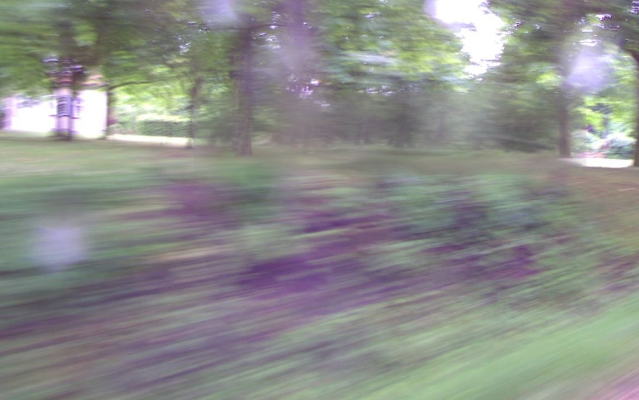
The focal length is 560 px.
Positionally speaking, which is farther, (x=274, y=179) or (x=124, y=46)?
(x=124, y=46)

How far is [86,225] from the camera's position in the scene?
484cm

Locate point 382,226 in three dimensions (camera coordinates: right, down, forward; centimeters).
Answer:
(71, 28, 619)

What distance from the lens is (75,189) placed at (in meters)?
5.03

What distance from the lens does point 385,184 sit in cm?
707

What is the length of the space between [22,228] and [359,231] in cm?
296

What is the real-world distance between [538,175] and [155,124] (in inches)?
1920

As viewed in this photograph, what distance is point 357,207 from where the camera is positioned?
6021 mm

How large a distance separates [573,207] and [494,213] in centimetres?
198

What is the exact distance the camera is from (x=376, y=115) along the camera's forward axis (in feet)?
113

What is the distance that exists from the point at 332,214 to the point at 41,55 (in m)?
22.6

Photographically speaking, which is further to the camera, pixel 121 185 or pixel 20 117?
pixel 20 117

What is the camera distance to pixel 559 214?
740 cm

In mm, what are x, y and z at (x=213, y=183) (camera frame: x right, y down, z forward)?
(-1046, -162, 5653)

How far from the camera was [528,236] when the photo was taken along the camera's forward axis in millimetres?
7115

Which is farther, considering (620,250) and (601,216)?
(601,216)

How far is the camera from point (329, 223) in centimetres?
585

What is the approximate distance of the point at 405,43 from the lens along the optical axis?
70.6 feet

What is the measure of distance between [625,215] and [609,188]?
1195mm

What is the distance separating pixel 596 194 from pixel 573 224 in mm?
2422

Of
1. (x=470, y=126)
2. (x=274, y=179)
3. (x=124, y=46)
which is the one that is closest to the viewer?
(x=274, y=179)

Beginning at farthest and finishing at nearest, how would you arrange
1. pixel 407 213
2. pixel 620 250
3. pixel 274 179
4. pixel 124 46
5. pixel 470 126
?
1. pixel 470 126
2. pixel 124 46
3. pixel 620 250
4. pixel 407 213
5. pixel 274 179

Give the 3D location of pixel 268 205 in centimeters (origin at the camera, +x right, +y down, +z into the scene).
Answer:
(-50, 5, 566)
